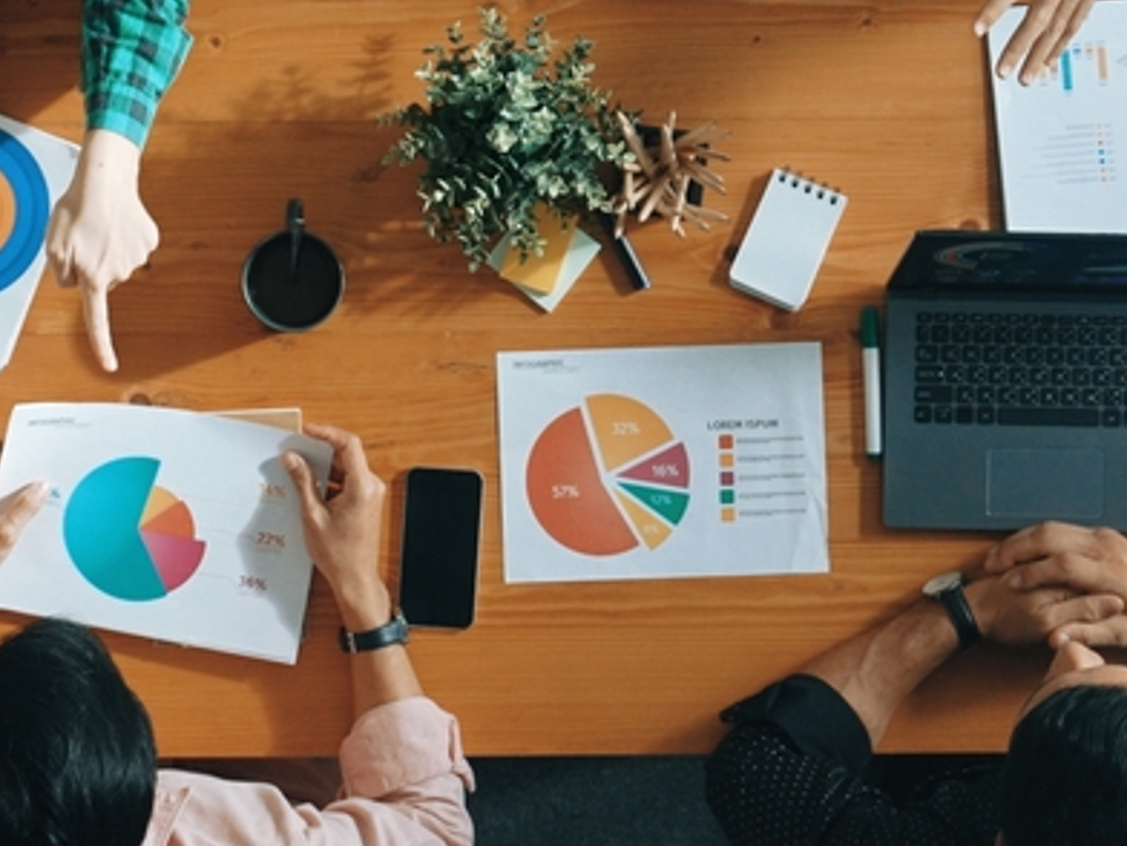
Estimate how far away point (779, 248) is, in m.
1.510
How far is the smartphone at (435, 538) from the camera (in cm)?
149.6
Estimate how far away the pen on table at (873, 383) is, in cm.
150.6
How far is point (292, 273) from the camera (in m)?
1.520
